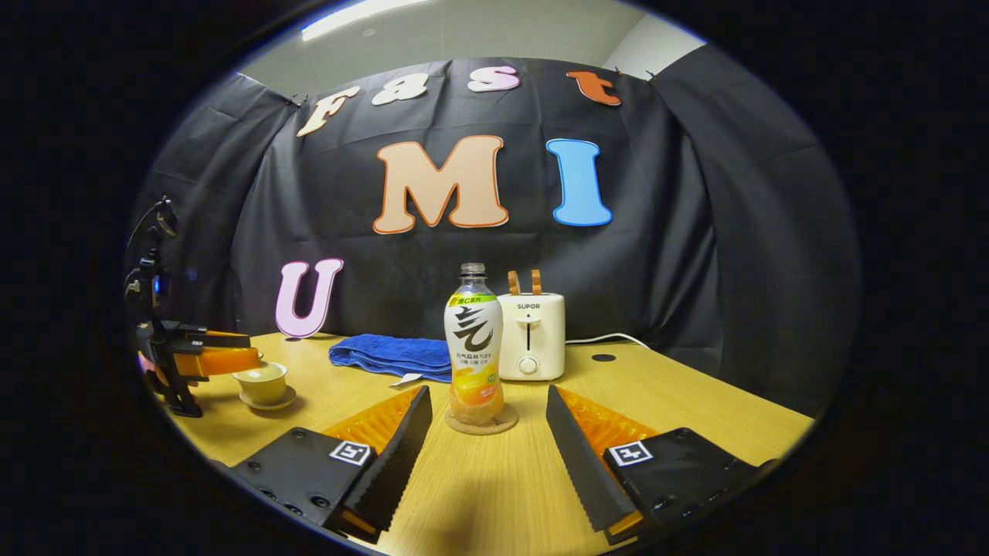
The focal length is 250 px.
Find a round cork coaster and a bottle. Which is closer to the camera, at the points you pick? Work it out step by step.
Round cork coaster: at (506, 419), depth ≈ 26.7 cm
Bottle: at (472, 315), depth ≈ 23.1 cm
Comparison: 23.1 < 26.7
Answer: bottle
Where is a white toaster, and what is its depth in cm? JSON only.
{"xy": [534, 330], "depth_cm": 39.1}
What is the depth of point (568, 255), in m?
0.632
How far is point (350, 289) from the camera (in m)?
0.701
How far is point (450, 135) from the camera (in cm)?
60.2
